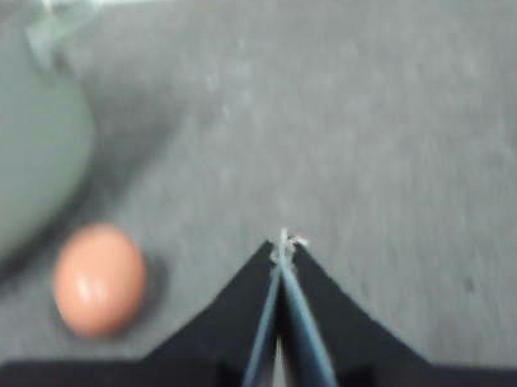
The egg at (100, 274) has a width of 44 millimetres.
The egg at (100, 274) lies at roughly 283 millimetres from the camera.
